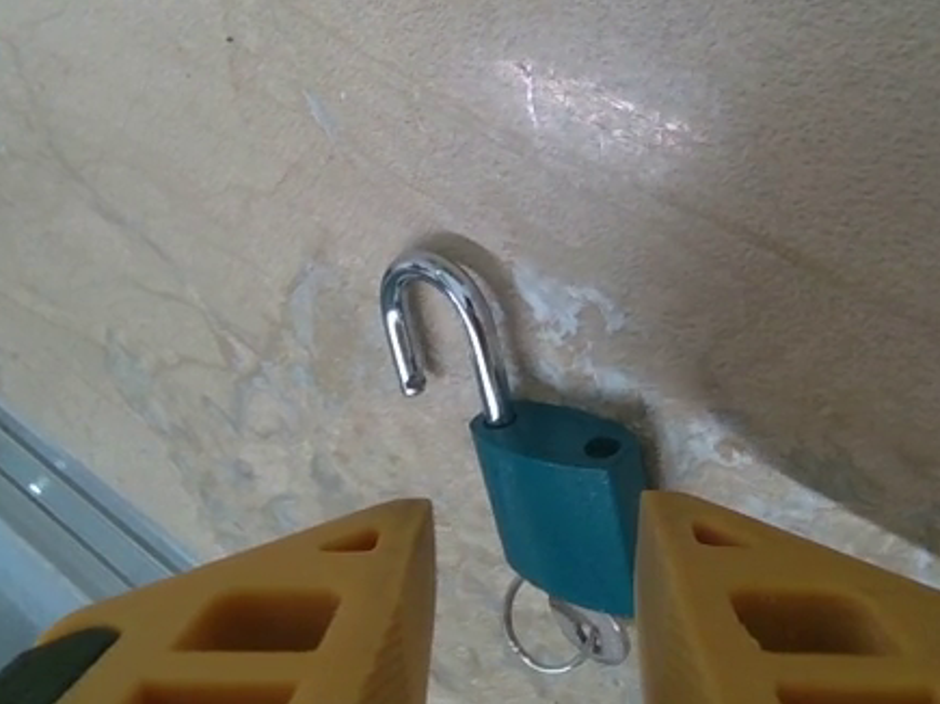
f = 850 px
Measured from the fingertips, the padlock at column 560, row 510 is 0.017 meters away.
